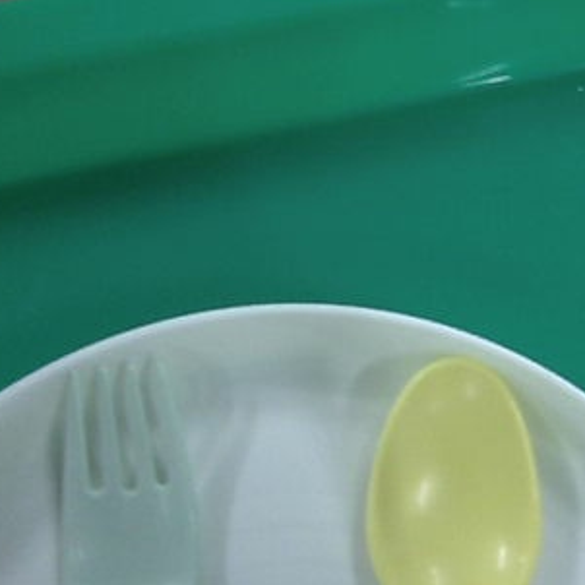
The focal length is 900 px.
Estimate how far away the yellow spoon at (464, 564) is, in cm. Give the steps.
Real size ≈ 3.1 cm
Edges: (372, 564), (535, 564)
Apparent size = 535 − 372 = 163 px
Depth = focal length × real size / apparent size = 900 × 3.1 / 163 = 17.1 cm
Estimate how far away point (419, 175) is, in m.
0.20
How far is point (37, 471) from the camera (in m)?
0.17
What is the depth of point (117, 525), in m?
0.17
